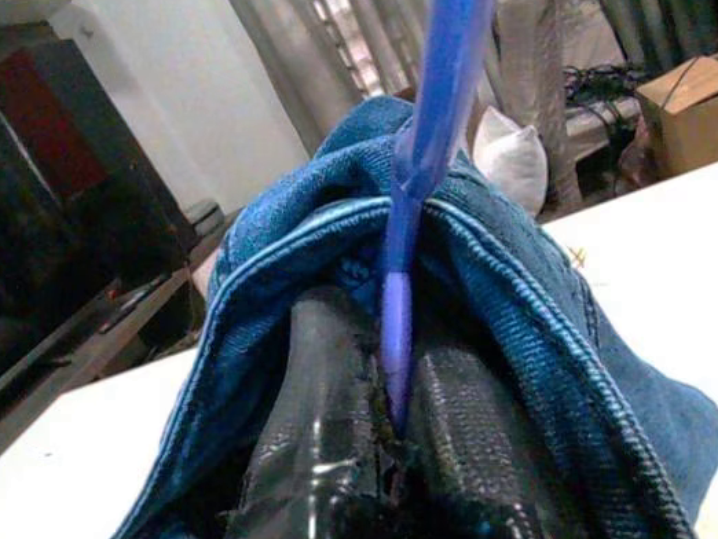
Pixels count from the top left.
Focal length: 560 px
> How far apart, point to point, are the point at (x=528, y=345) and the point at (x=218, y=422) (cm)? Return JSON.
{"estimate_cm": 5.8}
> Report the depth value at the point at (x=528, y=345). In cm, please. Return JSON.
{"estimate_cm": 7.0}
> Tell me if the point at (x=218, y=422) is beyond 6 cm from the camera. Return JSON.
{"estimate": true}
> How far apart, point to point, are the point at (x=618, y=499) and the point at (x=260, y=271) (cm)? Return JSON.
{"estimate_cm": 6.0}
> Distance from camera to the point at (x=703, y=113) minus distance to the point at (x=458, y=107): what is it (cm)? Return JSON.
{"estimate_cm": 101.6}
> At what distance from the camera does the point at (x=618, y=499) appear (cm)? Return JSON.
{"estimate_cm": 6.3}
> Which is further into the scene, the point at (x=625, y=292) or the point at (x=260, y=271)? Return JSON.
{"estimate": "point at (x=625, y=292)"}
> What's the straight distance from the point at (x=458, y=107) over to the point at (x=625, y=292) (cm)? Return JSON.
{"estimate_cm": 43.6}
